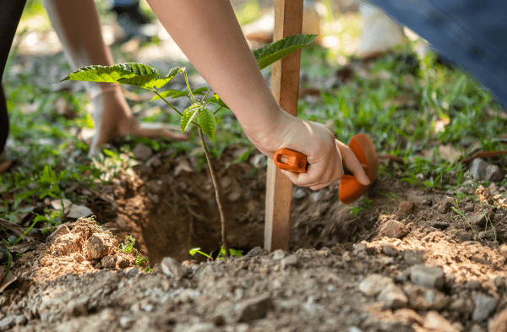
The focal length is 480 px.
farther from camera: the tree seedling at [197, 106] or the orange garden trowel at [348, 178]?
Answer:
My answer is the orange garden trowel.
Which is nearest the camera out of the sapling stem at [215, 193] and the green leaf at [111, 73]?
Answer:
It looks like the green leaf is nearer.
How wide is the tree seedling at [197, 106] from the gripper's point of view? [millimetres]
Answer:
Just about 310 millimetres.
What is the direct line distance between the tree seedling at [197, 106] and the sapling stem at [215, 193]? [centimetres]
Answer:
16.6 centimetres
